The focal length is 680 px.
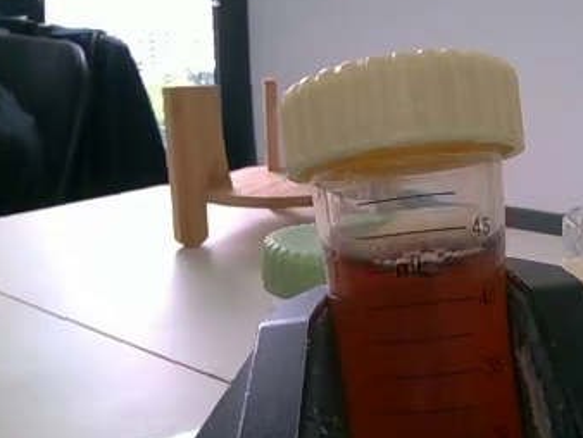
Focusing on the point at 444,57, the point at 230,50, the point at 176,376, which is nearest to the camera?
the point at 444,57

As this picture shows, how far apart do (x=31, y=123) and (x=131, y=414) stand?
85.0cm

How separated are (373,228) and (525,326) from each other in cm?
2.2

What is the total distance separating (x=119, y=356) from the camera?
0.37 metres

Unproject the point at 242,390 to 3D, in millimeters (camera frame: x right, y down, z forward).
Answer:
(-5, 19, 74)

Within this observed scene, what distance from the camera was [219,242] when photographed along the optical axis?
1.901ft

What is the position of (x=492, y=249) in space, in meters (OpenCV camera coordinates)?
(0.025, 0.004, 0.082)

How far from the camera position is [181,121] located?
1.962 ft

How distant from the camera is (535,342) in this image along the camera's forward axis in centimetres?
7.4

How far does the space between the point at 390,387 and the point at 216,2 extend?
0.93m

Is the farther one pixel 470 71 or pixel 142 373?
pixel 142 373

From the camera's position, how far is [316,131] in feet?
0.26

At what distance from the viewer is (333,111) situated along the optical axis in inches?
3.02

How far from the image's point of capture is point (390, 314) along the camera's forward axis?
81 mm

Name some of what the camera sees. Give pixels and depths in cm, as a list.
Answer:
- dark brown tube (423,383): 8.0 cm

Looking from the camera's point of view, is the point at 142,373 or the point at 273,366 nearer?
the point at 273,366

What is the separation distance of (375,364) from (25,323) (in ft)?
1.20

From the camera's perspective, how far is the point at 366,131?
7.5 cm
